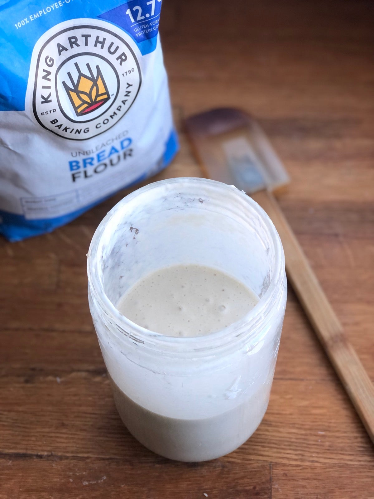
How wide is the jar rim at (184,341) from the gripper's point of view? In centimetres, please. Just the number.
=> 8.8
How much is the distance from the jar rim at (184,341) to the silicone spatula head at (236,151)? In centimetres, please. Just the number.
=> 23.1
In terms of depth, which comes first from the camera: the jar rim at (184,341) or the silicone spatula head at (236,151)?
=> jar rim
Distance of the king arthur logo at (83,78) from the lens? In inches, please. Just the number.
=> 19.2
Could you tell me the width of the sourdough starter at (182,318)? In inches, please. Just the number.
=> 3.2
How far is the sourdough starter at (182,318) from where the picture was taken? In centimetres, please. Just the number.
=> 45.3
